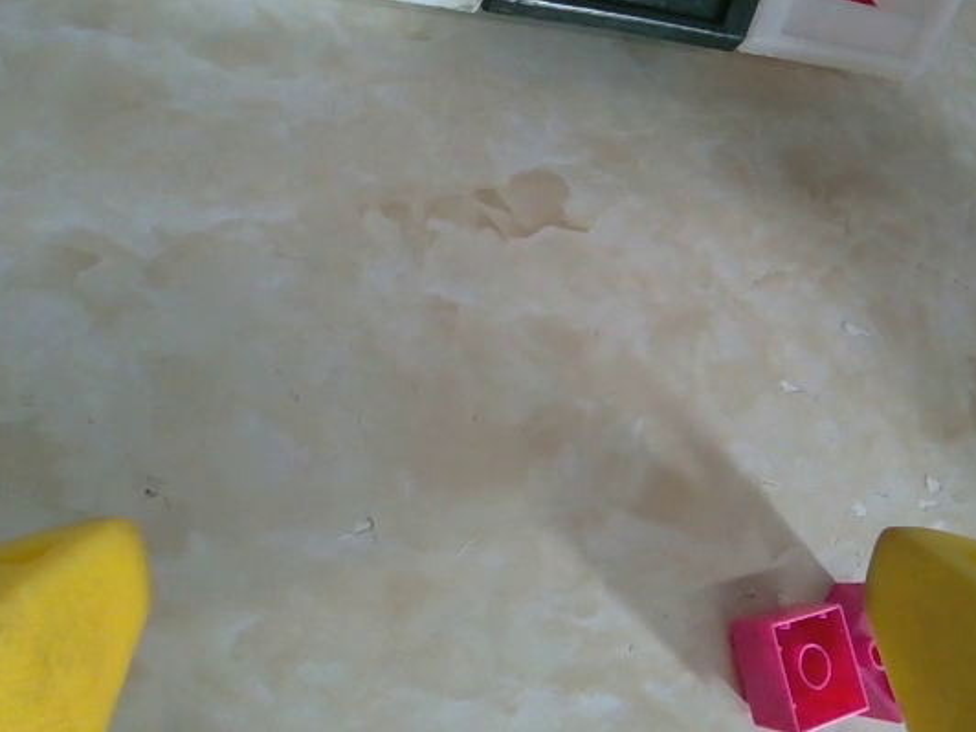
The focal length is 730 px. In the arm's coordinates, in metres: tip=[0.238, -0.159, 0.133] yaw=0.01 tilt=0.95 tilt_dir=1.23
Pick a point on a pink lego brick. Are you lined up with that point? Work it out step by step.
Pink lego brick: at (793, 654)
Spot straight below the gripper: (312, 585)
Offset right in the picture ≈ 0.149 m
Offset up in the picture ≈ -0.018 m
Picture right, in the arm's axes = (cos(yaw), sin(yaw)) = (cos(0.01), sin(0.01)) = (1.000, 0.010)
Picture up, in the arm's axes = (-sin(yaw), cos(yaw)) = (-0.010, 1.000)
Move = offset right × picture right + offset up × picture up = 0.149 × (1.000, 0.010) + (-0.018) × (-0.010, 1.000) = (0.149, -0.017) m
New position = tip + move = (0.238, -0.159) + (0.149, -0.017) = (0.387, -0.176) m
Distance to move = √(0.149² + (-0.017)²) = 0.150 m
Lined up (within 0.02 m)? 0.150 ≥ 0.02, so no
